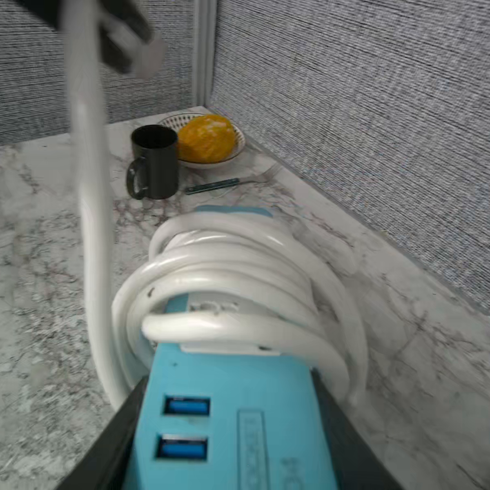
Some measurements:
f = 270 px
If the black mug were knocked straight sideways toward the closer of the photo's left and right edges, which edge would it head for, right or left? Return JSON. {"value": "left"}
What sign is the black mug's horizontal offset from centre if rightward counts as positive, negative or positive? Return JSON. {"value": "negative"}
